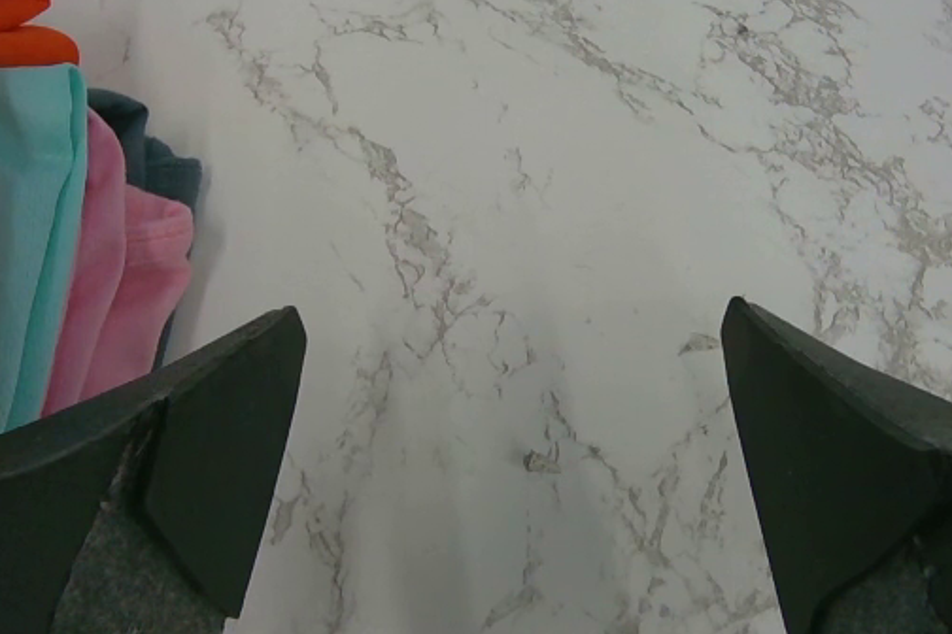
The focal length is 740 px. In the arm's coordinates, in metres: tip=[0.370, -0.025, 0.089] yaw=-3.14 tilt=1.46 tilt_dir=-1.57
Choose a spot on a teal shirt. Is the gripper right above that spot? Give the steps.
Teal shirt: at (27, 155)
Where the gripper would land: (511, 442)
Offset right in the image ≈ -0.117 m
Offset up in the image ≈ 0.046 m
Image right, in the arm's axes = (cos(yaw), sin(yaw)) = (cos(-3.14), sin(-3.14)) = (-1.000, -0.002)
Image up, in the arm's axes = (-sin(yaw), cos(yaw)) = (0.002, -1.000)
Move = offset right · image right + offset up · image up = -0.117 · (-1.000, -0.002) + 0.046 · (0.002, -1.000) = (0.117, -0.046) m
Goal = tip + move = (0.370, -0.025) + (0.117, -0.046) = (0.487, -0.071) m
Length of the move = √(0.117² + (-0.046)²) = 0.126 m
Lined up (within 0.02 m)? 0.126 ≥ 0.02, so no
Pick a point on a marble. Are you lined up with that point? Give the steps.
Marble: at (539, 68)
Where the gripper would land: (511, 442)
Offset right in the image ≈ 0.010 m
Offset up in the image ≈ 0.143 m
Image right, in the arm's axes = (cos(yaw), sin(yaw)) = (cos(-3.14), sin(-3.14)) = (-1.000, -0.002)
Image up, in the arm's axes = (-sin(yaw), cos(yaw)) = (0.002, -1.000)
Move = offset right · image right + offset up · image up = 0.010 · (-1.000, -0.002) + 0.143 · (0.002, -1.000) = (-0.010, -0.143) m
Goal = tip + move = (0.370, -0.025) + (-0.010, -0.143) = (0.360, -0.168) m
Length of the move = √((-0.010)² + (-0.143)²) = 0.143 m
Lined up (within 0.02 m)? 0.143 ≥ 0.02, so no
